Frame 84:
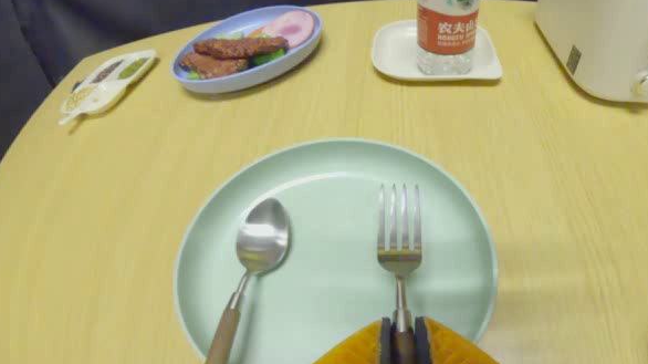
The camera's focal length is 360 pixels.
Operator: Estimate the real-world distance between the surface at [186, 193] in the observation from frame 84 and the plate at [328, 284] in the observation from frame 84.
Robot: Around 0.169 meters.
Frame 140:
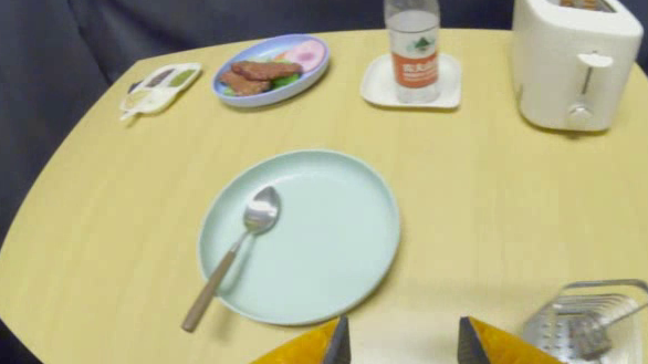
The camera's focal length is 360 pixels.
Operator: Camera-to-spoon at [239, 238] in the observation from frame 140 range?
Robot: Around 0.355 meters.
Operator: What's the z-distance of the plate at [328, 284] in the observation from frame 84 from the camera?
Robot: Roughly 0.223 meters.
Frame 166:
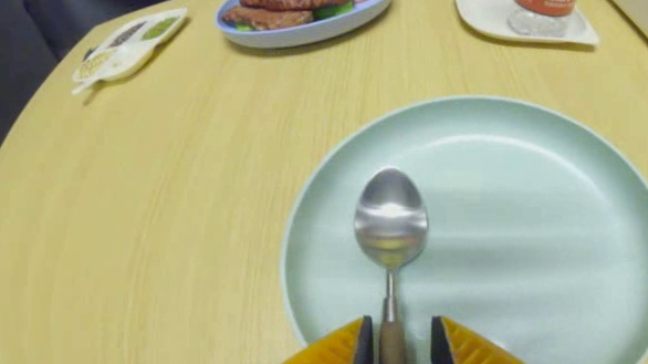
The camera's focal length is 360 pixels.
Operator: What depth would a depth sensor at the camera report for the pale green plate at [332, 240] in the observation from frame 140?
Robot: Estimated at 0.343 meters.
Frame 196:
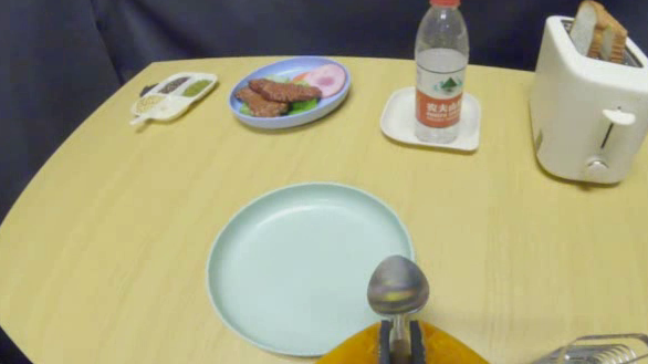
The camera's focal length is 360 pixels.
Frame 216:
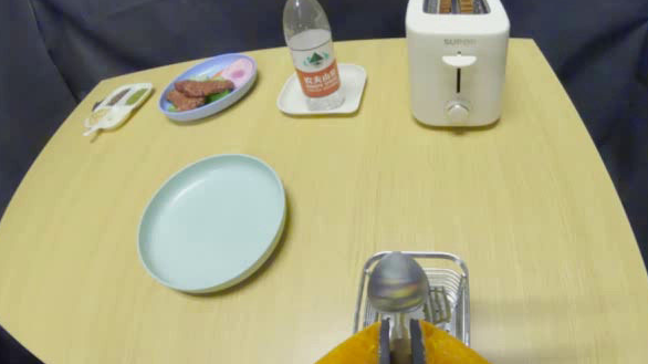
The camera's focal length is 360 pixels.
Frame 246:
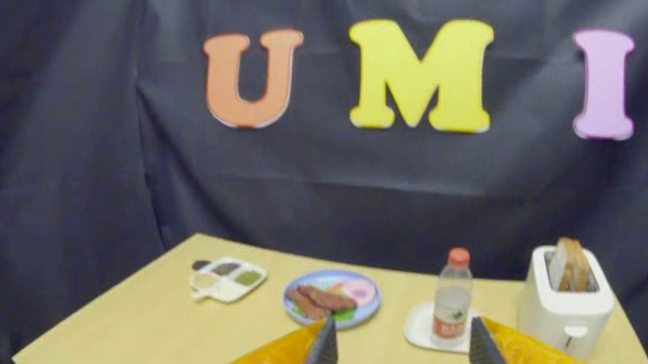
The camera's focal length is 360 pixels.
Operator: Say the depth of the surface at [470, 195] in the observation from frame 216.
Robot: Depth: 0.377 meters.
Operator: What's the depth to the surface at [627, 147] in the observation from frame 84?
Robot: Somewhere near 0.238 meters.
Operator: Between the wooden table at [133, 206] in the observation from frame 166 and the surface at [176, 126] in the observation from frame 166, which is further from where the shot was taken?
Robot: The surface at [176, 126] in the observation from frame 166 lies farther out.
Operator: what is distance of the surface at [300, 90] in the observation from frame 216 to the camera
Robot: I'd estimate 0.594 meters.
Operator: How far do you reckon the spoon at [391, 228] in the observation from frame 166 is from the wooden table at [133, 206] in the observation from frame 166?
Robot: Somewhere around 0.202 meters.
